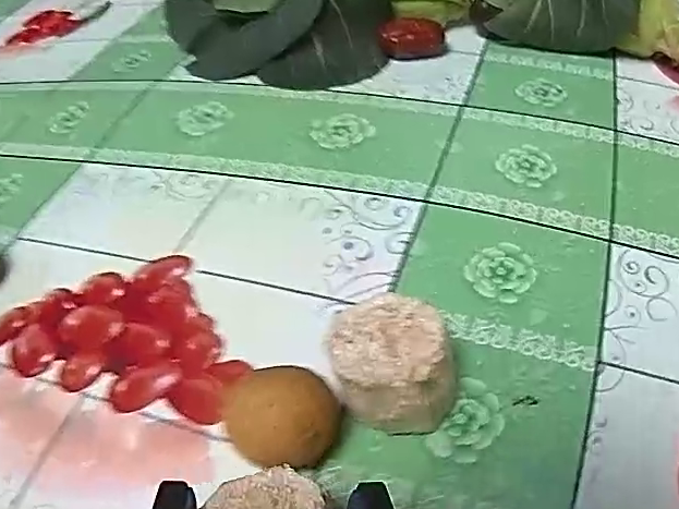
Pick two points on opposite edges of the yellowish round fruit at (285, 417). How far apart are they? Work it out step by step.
Real span: about 2.7 cm
Edge pixels: (221, 415), (343, 419)
Span in pixels = sqrt((343 - 221)^2 + (419 - 415)^2) = 122 px
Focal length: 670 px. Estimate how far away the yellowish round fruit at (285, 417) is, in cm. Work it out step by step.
Depth = focal length * real span / span in pixels = 670 * 2.7 / 122 = 14.8 cm
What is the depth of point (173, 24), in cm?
30.4
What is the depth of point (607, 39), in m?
0.23
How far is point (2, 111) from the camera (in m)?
0.31
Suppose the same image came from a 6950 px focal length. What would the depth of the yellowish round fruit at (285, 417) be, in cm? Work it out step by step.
Depth = focal length * real span / span in pixels = 6950 * 2.7 / 122 = 153.8 cm
